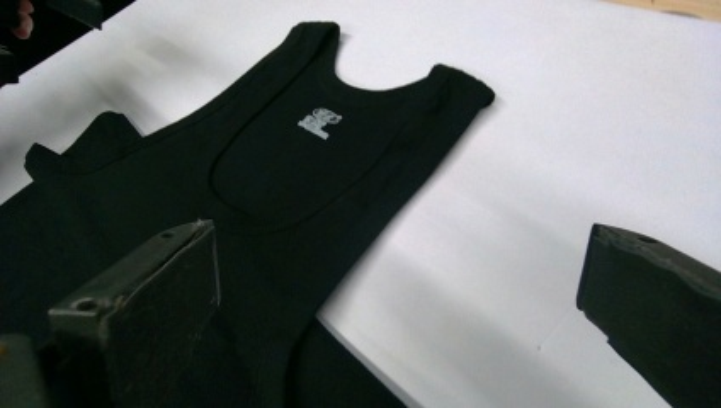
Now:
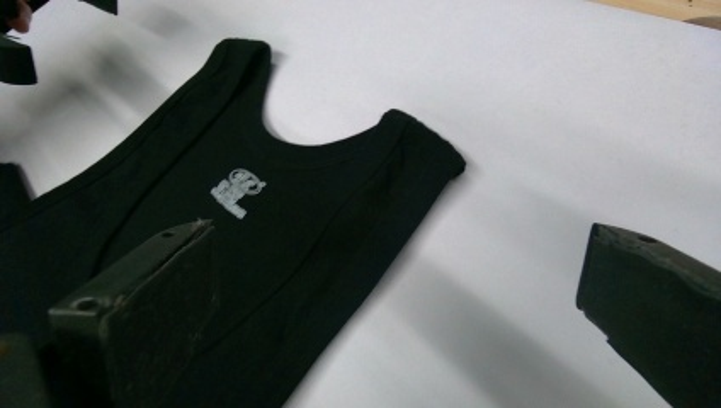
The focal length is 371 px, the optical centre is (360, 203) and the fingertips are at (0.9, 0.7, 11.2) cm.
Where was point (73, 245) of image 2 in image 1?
[189, 162]
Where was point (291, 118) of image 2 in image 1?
[359, 73]
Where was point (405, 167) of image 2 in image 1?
[449, 101]
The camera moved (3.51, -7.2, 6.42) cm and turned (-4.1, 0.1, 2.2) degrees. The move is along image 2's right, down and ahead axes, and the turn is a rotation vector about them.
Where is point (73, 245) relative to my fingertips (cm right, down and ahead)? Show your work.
Same point in image 1: (189, 162)
Lens distortion: small
With the camera's turn undone = (189, 162) rotated by (4.1, -0.1, -2.2) degrees = (185, 142)
Shift in x = 185 − 73 = 112 px
Pixels from centre = 185 − 360 = -175 px
Depth = (focal length × move right − pixels from centre × move ahead) / shift = (371 × 3.51 − (-175) × 6.42) / 112 = (1302.21 − (-1123.5)) / 112 = 2425.71 / 112 = 21.7 cm
Right of the camera = (x − centre x) × depth / focal length = (73 − 360) × 21.7 / 371 = -16.8 cm
Down from the camera = (y − centre y) × depth / focal length = (245 − 203) × 21.7 / 371 = 2.5 cm
From the fingertips = (right, down, depth) − fingertips = (-16.8, 2.5, 21.7) − (0.9, 0.7, 11.2) = (-17.7, 1.8, 10.5) cm
Is that point where the fingertips would close? no
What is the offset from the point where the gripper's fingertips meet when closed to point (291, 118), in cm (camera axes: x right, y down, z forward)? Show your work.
Same point in image 1: (359, 73)
Lens distortion: small
With the camera's turn undone = (359, 73) rotated by (4.1, -0.1, -2.2) degrees = (353, 43)
Shift in y = 43 − 118 = -75 px
Pixels from centre = 43 − 203 = -160 px
Depth = (focal length × move down − pixels from centre × move ahead) / shift = (371 × (-7.2) − (-160) × 6.42) / (-75) = (-2671.2 − (-1027.2)) / (-75) = -1644 / (-75) = 21.9 cm
Right of the camera = (x − centre x) × depth / focal length = (291 − 360) × 21.9 / 371 = -4.1 cm
Down from the camera = (y − centre y) × depth / focal length = (118 − 203) × 21.9 / 371 = -5.0 cm
From the fingertips = (right, down, depth) − fingertips = (-4.1, -5.0, 21.9) − (0.9, 0.7, 11.2) = (-5.0, -5.7, 10.7) cm
Is that point where the fingertips would close? no
